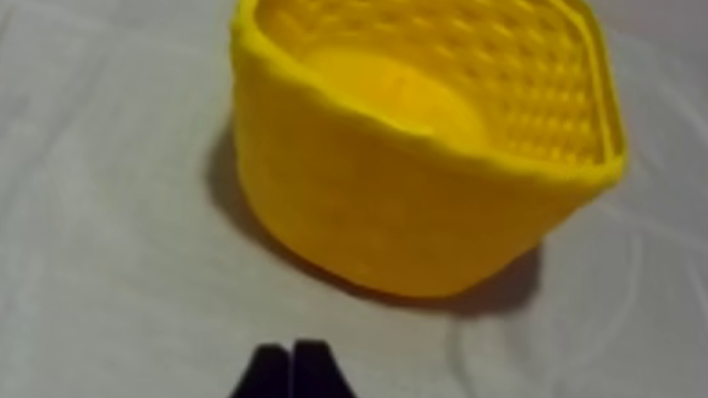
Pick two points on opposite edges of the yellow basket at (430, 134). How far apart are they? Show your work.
Physical span ≈ 15.8 cm
Edges: (236, 20), (592, 198)
Span in the image = √((592 − 236)² + (198 − 20)²) = 398 px
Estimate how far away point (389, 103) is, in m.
0.435
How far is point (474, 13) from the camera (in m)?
0.428
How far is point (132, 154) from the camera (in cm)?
35.3
